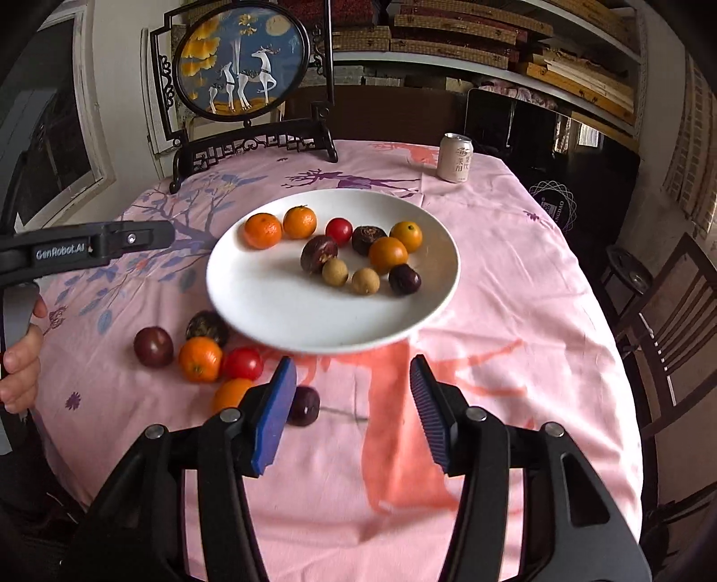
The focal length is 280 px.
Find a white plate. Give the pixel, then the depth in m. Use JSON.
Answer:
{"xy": [287, 308], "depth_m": 0.249}

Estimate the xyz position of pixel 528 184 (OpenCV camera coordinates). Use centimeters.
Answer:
(78.1, -48.8, 99.2)

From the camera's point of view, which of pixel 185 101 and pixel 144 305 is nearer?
pixel 144 305

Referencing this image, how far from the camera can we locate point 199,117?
1154 millimetres

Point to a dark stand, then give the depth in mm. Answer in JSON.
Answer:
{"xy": [242, 71], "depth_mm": 415}

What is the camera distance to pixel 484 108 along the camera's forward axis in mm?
862

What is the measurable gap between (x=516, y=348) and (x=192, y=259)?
15.06 inches

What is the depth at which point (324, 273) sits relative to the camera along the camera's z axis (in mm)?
262

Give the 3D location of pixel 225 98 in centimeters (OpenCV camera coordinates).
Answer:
(-28.6, -42.8, 44.7)

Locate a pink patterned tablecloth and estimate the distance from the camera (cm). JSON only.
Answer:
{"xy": [515, 269], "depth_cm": 28.9}

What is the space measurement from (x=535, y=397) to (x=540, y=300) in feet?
0.390

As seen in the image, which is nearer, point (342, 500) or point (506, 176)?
point (342, 500)

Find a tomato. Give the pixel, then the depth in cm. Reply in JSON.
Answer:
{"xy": [242, 363], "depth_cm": 18.9}

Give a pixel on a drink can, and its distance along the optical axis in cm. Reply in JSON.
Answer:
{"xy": [455, 158], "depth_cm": 44.4}

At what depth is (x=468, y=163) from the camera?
45.4 cm

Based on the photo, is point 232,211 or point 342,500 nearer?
point 342,500

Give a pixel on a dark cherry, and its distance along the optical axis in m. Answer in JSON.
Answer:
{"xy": [403, 280], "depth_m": 0.245}

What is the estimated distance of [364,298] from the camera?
0.846 feet

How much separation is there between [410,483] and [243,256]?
27.7 cm

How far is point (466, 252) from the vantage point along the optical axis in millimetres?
313

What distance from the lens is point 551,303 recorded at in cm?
24.3

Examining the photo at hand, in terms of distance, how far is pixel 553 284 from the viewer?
0.868 feet

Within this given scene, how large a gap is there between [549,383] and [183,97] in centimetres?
77.4
